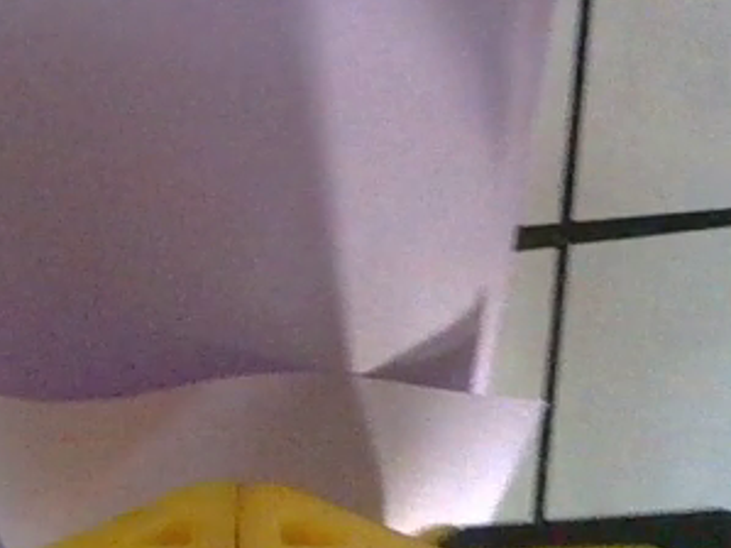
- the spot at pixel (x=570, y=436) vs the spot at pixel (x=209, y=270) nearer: spot at pixel (x=209, y=270)
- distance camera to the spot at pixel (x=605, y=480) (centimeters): 18.8
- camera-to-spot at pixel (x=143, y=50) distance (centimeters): 9.9
